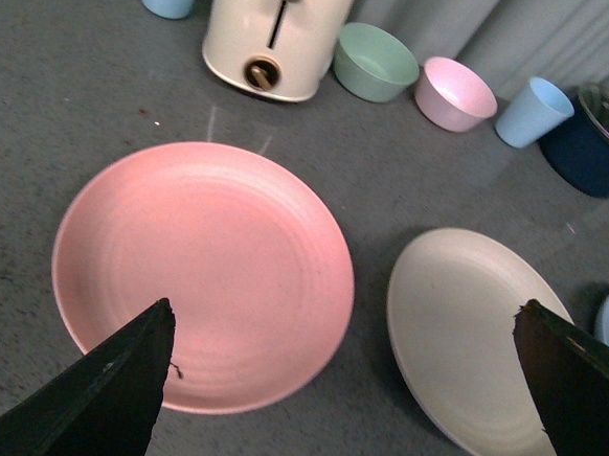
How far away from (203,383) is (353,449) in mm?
119

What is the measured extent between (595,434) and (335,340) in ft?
0.816

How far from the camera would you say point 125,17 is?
47.8 cm

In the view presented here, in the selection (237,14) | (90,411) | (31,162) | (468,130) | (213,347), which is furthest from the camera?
(468,130)

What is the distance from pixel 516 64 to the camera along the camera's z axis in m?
0.647

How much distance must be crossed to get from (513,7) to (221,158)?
0.498m

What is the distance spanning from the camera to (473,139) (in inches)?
23.78

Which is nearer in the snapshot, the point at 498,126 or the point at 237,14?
the point at 237,14

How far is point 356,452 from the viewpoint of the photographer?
11.84 inches

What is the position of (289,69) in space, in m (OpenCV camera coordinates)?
(-0.016, -0.165, 0.433)

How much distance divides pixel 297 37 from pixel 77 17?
248 millimetres

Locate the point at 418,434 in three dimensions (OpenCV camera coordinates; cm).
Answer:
(8.9, 16.2, 32.5)

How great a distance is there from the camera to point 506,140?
63.2cm

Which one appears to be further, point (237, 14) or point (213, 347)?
point (237, 14)

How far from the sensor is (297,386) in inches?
11.21

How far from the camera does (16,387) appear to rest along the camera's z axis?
251mm

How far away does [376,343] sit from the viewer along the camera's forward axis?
1.176 ft

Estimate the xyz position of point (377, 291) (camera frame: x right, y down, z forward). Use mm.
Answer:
(68, 59, 391)

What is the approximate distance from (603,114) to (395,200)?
0.401 m

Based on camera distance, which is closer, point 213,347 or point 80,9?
point 213,347

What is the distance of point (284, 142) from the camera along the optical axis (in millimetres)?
458

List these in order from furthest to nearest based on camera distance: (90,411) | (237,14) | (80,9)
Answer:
(80,9) → (237,14) → (90,411)

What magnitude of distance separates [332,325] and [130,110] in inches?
11.10
